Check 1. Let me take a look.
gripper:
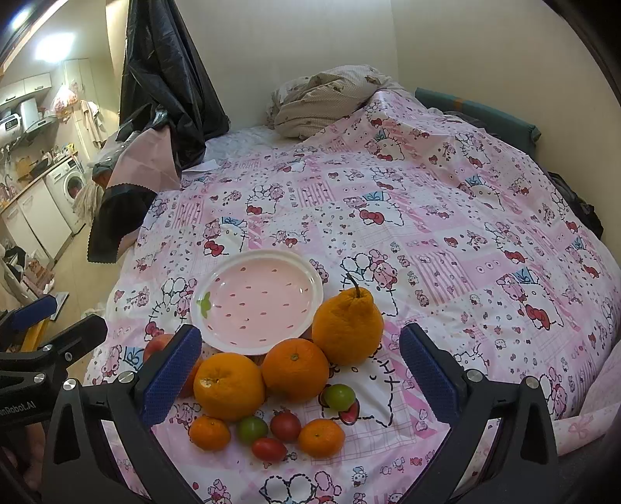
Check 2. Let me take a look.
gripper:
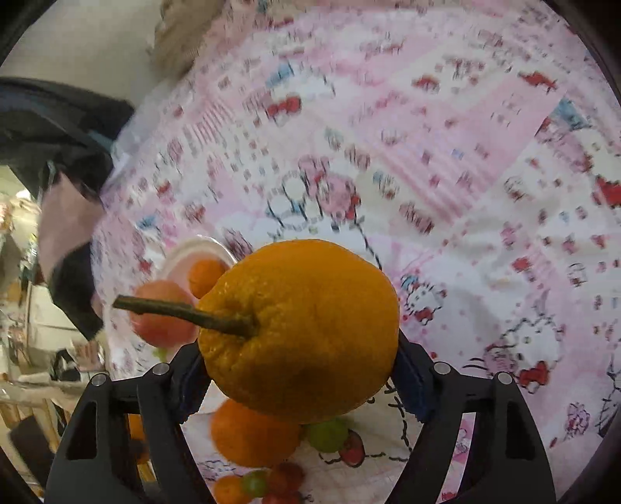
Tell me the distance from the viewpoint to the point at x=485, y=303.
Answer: 4.8 inches
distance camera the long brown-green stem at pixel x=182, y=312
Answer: 2.4 inches
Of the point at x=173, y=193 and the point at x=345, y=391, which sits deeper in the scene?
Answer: the point at x=173, y=193
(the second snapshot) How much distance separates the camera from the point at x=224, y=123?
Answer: 12.5 inches
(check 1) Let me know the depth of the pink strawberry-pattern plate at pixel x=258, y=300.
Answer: 14.4 inches
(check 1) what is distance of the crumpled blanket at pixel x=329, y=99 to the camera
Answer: 30.5 inches
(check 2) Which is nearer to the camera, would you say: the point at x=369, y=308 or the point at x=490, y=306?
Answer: the point at x=369, y=308
